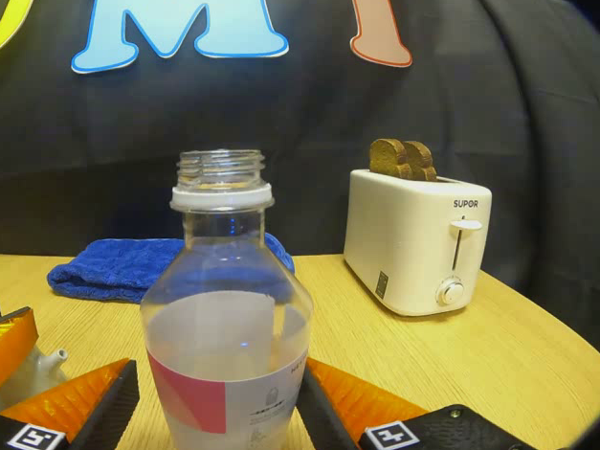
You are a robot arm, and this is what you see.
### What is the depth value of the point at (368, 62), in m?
0.454m.

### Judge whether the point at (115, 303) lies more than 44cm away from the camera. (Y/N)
N.

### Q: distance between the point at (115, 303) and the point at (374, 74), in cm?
55.4cm.

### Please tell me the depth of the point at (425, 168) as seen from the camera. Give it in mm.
334mm.

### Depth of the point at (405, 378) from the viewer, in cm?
20.5cm.

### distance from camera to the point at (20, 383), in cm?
8.3cm.

